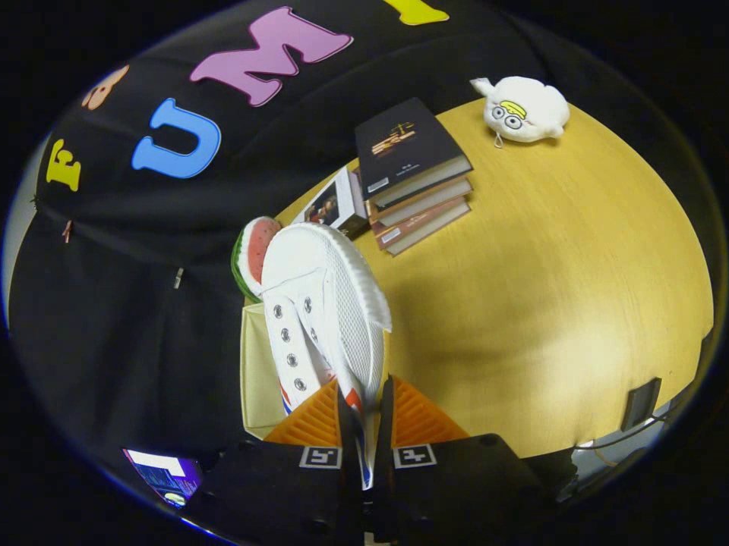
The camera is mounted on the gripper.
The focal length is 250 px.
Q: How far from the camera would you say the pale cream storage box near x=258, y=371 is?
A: Approximately 365 mm.
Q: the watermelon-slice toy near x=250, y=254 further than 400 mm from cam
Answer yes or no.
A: Yes.
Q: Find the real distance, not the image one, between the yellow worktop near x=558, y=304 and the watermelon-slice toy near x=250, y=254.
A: It's about 694 mm.
